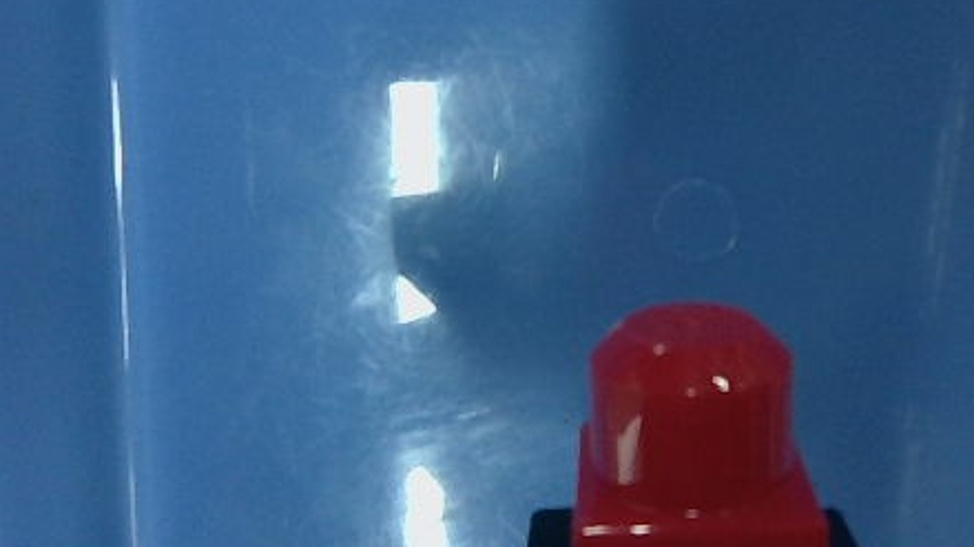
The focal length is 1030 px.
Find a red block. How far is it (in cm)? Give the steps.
Position in the image: (700, 525)
Edges: (574, 517), (822, 517)
Span in pixels = 822 − 574 = 248 px
Real span ≈ 3.1 cm
Distance = focal length × real span ÷ span in pixels = 1030 × 3.1 ÷ 248 = 12.9 cm
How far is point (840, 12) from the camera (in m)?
0.186
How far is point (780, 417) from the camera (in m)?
0.132
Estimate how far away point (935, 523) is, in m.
0.208
